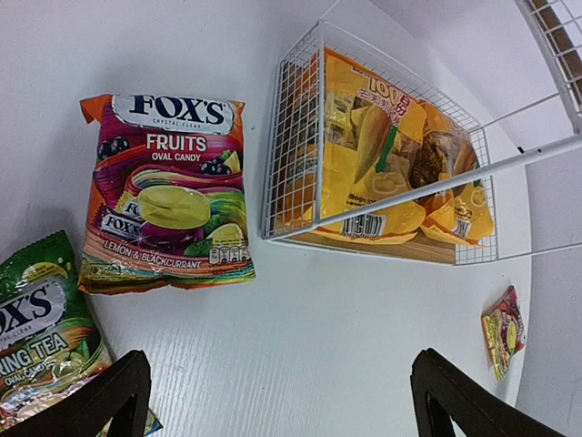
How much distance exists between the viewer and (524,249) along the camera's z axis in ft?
1.920

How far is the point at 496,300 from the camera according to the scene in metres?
0.470

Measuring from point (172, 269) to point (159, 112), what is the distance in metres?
0.111

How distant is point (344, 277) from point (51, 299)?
0.259m

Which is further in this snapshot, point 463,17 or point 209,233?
point 463,17

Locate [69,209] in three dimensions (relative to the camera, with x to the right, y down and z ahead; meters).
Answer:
(-0.160, -0.003, 0.196)

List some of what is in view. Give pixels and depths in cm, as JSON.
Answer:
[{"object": "purple-red fruit bag", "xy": [164, 196], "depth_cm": 20.2}]

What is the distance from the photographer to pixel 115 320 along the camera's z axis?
19.9 centimetres

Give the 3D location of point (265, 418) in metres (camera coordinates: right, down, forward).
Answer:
(-0.015, 0.183, 0.237)

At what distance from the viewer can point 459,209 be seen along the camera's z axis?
313mm

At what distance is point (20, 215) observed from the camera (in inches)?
6.89

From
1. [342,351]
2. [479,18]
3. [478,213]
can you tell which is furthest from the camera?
[479,18]

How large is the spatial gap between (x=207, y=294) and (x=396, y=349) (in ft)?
0.760

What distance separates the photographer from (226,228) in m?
0.226

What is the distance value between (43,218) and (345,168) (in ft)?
0.759

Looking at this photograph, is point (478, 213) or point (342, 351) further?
point (478, 213)

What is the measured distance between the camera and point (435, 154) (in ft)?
0.972

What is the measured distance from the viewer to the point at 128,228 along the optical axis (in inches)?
7.36
